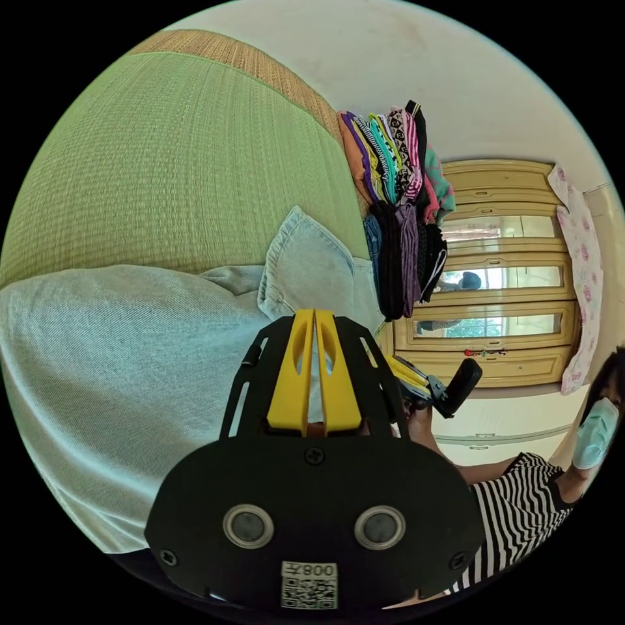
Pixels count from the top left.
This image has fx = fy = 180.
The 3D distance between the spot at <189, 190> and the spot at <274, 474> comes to 26cm.
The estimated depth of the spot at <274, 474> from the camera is 4cm.
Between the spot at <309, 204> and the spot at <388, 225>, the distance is 36cm.
